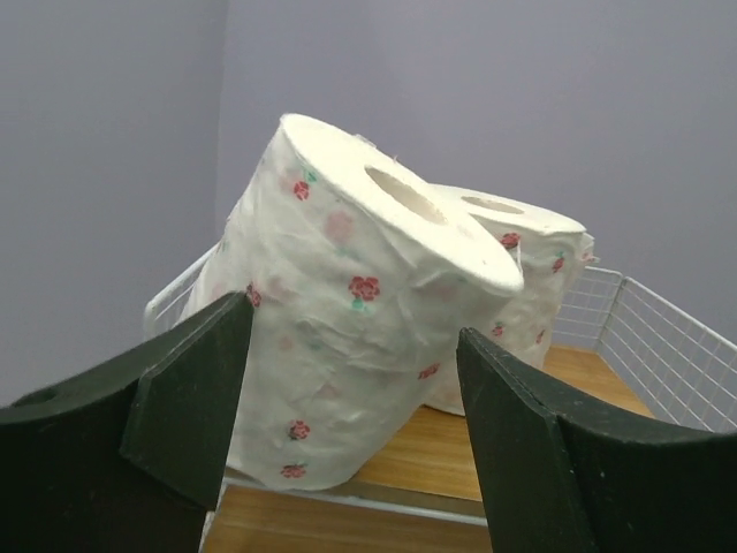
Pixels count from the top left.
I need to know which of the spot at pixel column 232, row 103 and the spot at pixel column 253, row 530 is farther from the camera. The spot at pixel column 232, row 103
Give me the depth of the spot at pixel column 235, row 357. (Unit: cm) 13.3 cm
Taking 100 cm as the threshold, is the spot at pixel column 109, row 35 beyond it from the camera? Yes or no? No
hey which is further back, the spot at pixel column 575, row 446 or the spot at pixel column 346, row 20 The spot at pixel column 346, row 20
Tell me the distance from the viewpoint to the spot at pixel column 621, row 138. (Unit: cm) 52.0 cm
